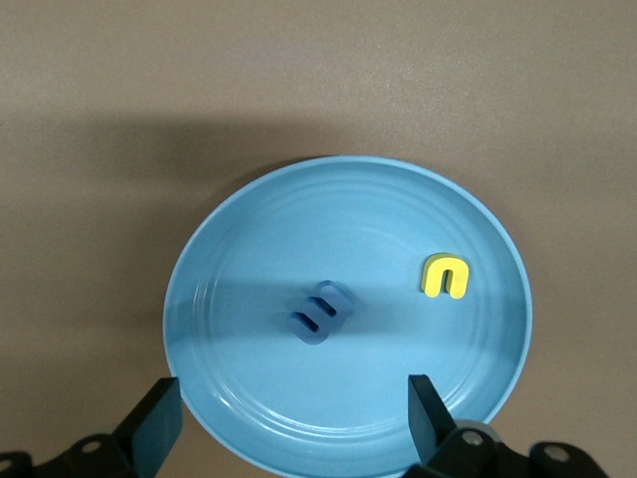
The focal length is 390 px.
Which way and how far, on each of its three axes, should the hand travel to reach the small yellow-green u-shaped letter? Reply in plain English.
7.8 cm to the right, 4.2 cm up and 5.0 cm forward in the hand's frame.
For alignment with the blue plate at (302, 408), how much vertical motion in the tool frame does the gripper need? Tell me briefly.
Around 5.4 cm down, I think.
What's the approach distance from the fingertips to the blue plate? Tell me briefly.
Something like 7.0 cm.
